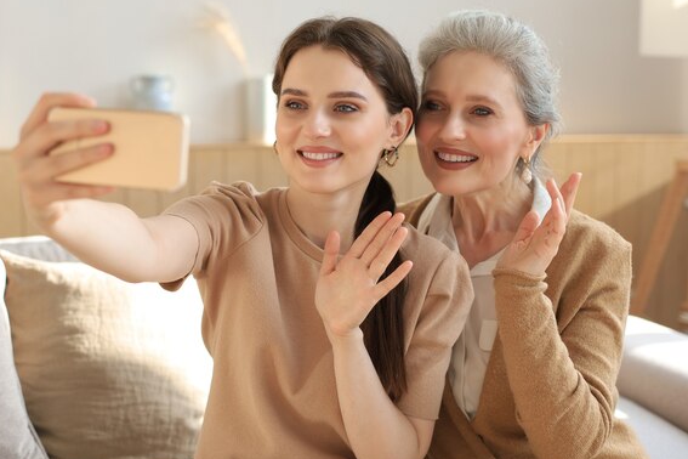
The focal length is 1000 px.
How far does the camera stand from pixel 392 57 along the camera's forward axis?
56.1 inches

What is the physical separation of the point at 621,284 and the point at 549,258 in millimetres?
252

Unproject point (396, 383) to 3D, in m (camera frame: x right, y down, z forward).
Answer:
(0.07, 0.22, 1.41)

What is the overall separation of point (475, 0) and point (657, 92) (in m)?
0.89

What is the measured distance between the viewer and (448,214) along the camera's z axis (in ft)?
5.73

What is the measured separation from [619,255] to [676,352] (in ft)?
2.60

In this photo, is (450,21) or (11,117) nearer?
(450,21)

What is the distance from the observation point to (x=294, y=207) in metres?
1.44

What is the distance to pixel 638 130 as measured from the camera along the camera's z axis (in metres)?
4.02

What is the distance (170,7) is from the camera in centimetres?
327

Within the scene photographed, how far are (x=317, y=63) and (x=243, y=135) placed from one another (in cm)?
210

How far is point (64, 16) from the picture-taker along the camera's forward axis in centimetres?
315

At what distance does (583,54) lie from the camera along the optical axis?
3.86 meters

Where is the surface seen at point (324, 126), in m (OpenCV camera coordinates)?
(-0.03, -0.14, 1.33)

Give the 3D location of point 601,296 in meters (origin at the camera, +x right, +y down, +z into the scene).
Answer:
(0.41, 0.11, 1.60)

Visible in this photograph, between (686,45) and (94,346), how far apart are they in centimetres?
219

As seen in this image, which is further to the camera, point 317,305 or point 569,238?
point 569,238

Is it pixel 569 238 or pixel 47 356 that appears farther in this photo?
pixel 47 356

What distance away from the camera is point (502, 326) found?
147 cm

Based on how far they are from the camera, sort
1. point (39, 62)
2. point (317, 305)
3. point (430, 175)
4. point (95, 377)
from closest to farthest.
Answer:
point (317, 305) < point (430, 175) < point (95, 377) < point (39, 62)

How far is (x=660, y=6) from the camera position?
3.34 m

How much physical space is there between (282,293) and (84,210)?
0.46 metres

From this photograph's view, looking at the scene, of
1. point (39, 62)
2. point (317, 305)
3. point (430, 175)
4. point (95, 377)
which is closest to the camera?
point (317, 305)
